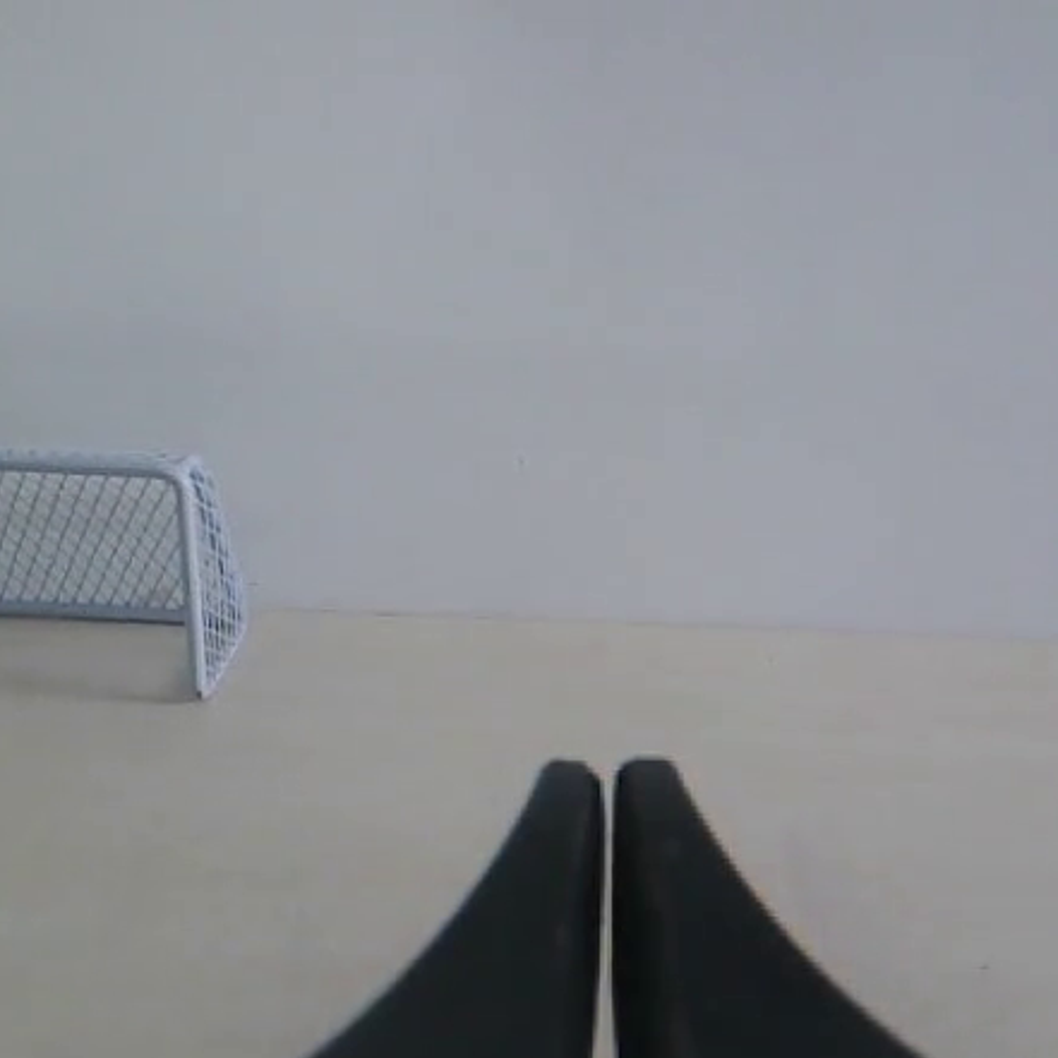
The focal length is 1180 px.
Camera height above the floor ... 12.3in
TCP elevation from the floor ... 9.4in
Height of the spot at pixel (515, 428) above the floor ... 4.8in
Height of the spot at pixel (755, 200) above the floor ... 9.9in
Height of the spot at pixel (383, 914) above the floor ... 0.0in
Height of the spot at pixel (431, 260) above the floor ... 8.3in
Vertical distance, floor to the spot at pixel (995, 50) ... 13.0in
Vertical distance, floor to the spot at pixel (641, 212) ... 9.6in
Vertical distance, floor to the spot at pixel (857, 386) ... 6.2in
